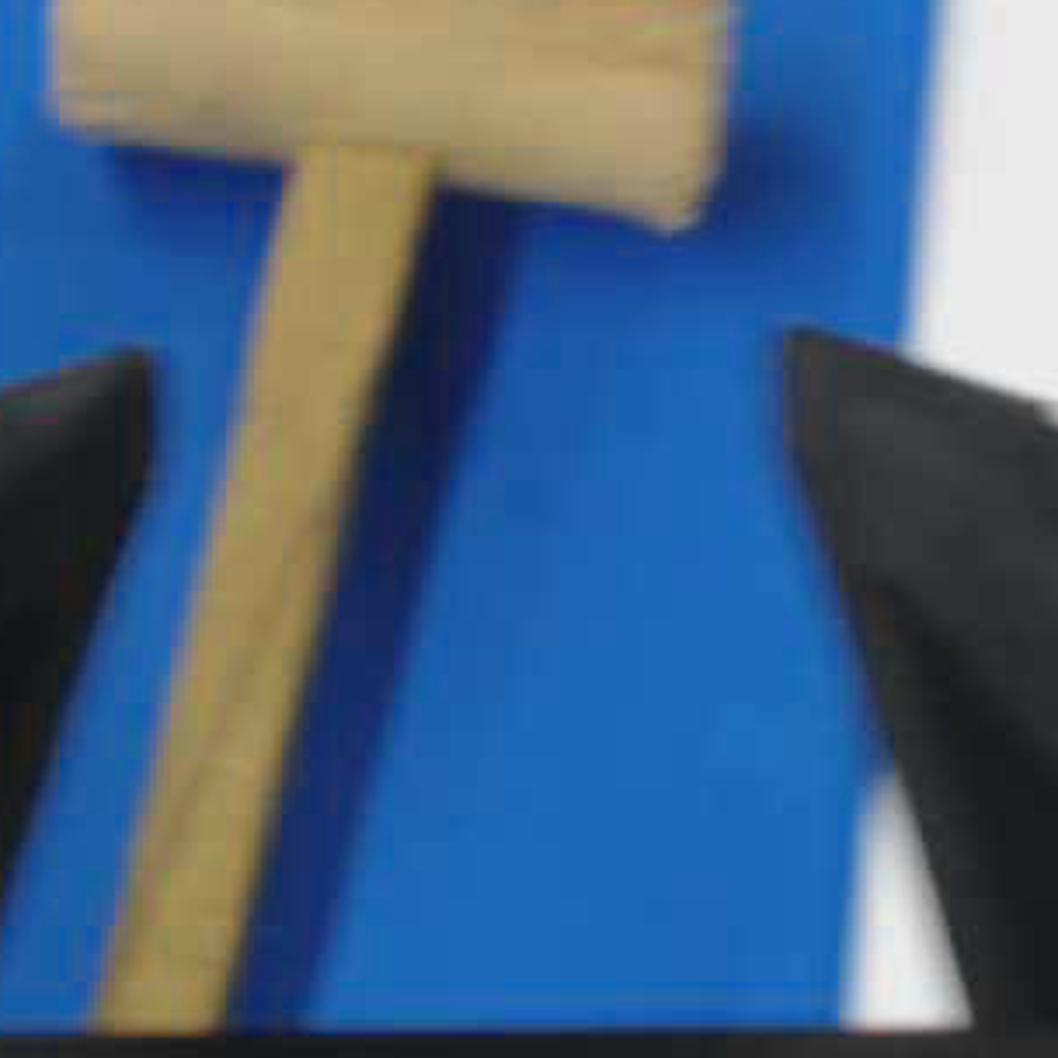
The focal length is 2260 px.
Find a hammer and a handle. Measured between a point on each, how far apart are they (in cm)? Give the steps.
Hammer: pixel (391, 64), depth ≈ 37.8 cm
Handle: pixel (346, 238), depth ≈ 37.5 cm
Offset across the image ≈ 3.0 cm
Depth offset = 37.8 - 37.5 = 0.3 cm
Straight-line distance = sqrt(offset across the image^2 + depth offset^2) = sqrt(3.0^2 + 0.3^2) = 3.0 cm
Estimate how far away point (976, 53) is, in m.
0.425
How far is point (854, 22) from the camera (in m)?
0.433
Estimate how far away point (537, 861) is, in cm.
33.6
